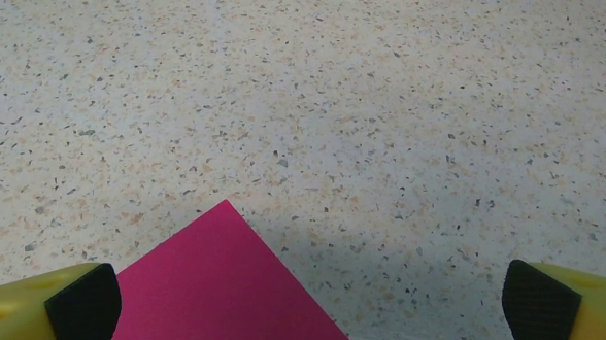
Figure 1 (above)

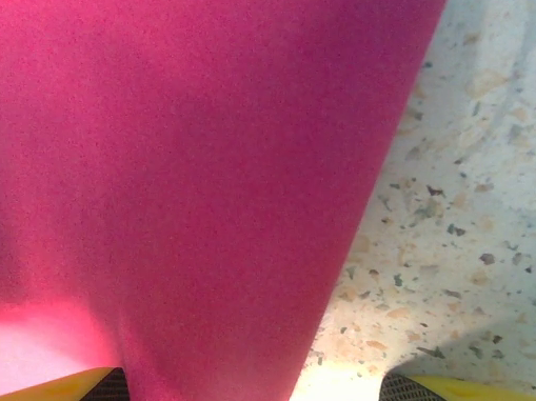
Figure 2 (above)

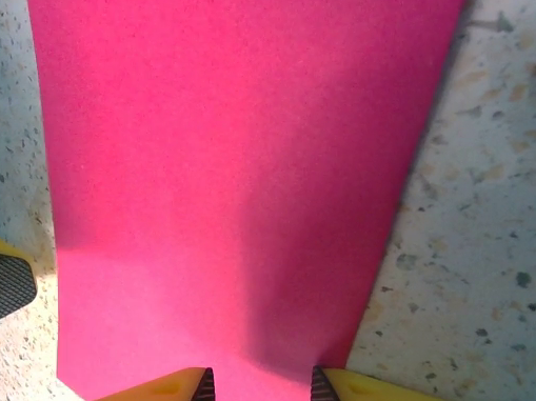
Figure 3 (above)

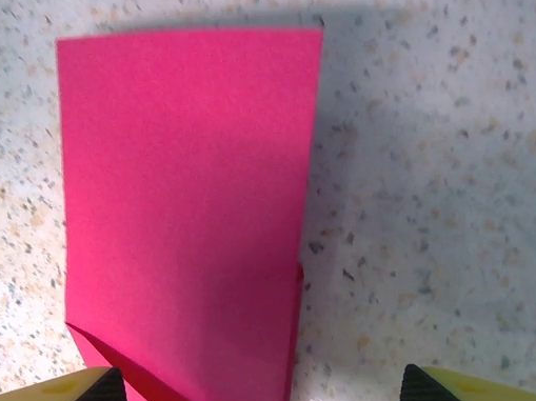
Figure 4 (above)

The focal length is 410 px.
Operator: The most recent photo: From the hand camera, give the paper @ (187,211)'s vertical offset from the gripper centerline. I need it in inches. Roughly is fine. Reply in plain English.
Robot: Go 1 in up.
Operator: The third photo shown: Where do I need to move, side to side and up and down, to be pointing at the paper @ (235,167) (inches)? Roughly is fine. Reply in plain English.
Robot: Translate 0 in left and 2 in up.
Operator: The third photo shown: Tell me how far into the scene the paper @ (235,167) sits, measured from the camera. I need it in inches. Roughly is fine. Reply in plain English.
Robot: Approximately 3 in.
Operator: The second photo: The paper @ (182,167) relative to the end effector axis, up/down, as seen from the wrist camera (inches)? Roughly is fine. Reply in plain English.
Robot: Approximately 2 in up.
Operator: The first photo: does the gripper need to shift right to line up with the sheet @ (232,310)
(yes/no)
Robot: no
